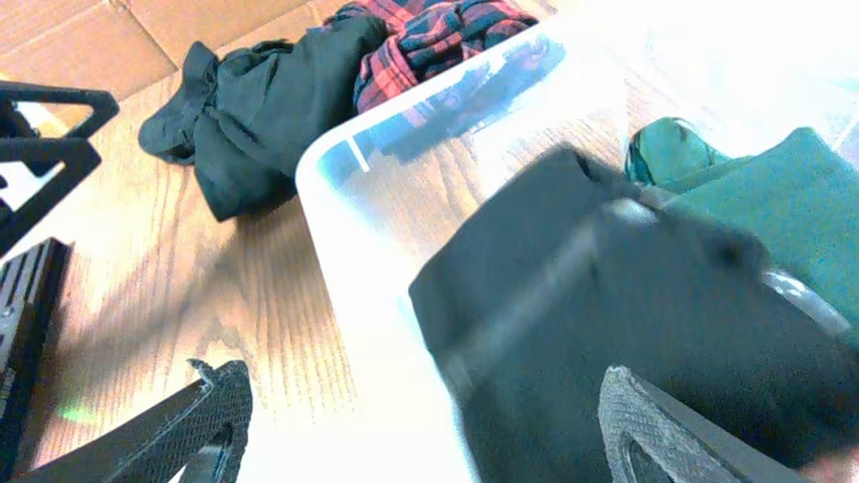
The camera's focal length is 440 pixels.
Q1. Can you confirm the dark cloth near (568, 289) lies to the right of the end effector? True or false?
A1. true

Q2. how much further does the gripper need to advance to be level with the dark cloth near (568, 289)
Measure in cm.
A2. 6.4

